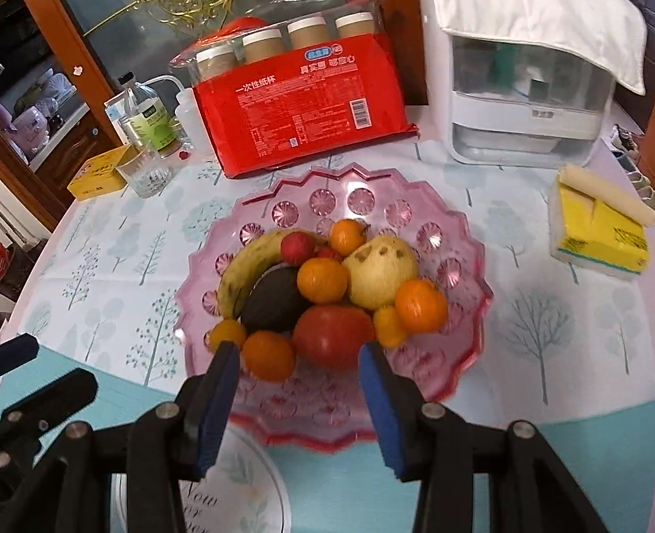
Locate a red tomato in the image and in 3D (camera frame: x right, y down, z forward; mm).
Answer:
(334,332), at (6, 50, 239)

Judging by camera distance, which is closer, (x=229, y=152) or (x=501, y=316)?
(x=501, y=316)

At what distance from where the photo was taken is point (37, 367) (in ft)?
1.108

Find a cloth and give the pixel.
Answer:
(537,0)

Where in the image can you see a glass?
(146, 173)

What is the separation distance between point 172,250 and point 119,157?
0.322 meters

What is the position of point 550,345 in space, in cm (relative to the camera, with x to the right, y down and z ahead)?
(22.3, 7.6, 25.3)

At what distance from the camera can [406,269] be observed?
25.9cm

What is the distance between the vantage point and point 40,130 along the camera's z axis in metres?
0.928

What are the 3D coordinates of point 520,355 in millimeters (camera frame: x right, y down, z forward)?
(185, 84, 256)

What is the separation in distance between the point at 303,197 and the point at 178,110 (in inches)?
12.43

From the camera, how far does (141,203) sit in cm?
49.6

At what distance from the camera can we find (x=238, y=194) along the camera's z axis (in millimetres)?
448

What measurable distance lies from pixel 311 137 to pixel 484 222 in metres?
0.251

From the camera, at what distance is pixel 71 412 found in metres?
0.096

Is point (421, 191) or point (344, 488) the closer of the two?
point (344, 488)

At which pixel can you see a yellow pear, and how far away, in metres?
(381,267), 0.259 metres

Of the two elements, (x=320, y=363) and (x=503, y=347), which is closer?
(x=320, y=363)

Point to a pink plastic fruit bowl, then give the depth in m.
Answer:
[465,225], 0.265 m

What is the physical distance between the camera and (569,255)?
284 mm

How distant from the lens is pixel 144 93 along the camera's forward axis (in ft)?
1.529

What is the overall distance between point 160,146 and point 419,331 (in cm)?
58.0

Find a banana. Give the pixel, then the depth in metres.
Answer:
[246,267], 0.294 metres
